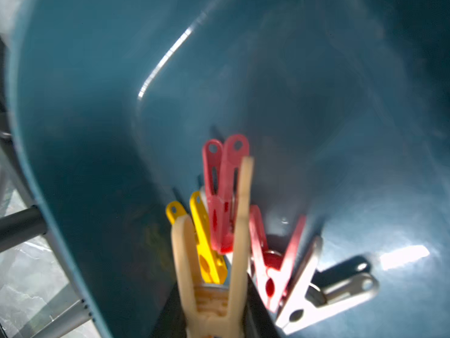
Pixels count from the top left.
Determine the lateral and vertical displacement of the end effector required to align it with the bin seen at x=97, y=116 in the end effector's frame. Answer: 6.9 cm left; 5.9 cm up.
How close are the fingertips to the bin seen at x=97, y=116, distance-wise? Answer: About 10.9 cm.
